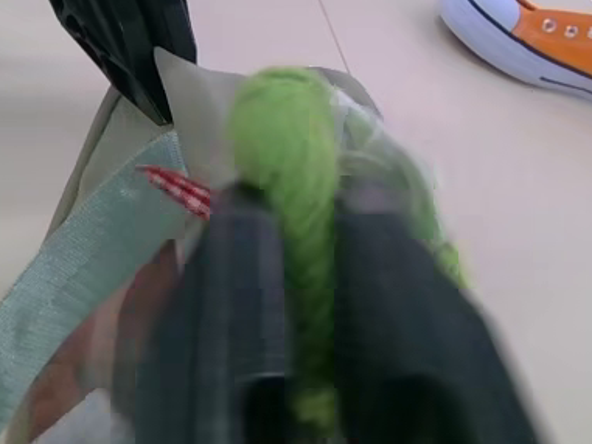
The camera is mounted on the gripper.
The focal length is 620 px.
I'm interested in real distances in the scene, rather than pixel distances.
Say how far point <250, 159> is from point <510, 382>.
Point <250, 159> and point <510, 382> sit about 4 centimeters from each other.
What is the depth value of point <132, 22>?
The distance from the camera to point <132, 22> is 15 centimeters.
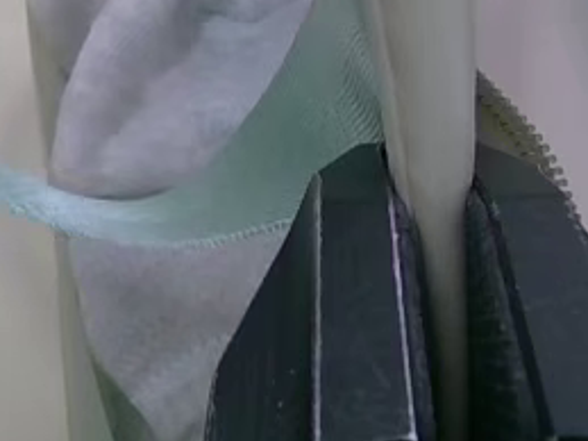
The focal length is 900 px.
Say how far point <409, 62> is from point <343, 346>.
Point <409, 62> and point <343, 346> sit about 3 centimeters from each other.
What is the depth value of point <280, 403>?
The distance from the camera to point <280, 403> is 6 centimeters.
